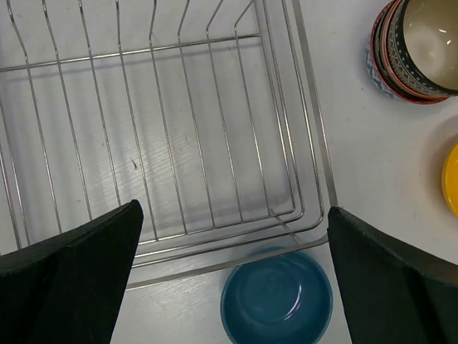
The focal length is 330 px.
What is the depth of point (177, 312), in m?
0.357
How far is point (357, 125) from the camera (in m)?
0.386
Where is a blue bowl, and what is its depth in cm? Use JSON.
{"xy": [276, 304], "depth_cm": 36.7}
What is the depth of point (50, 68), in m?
0.343
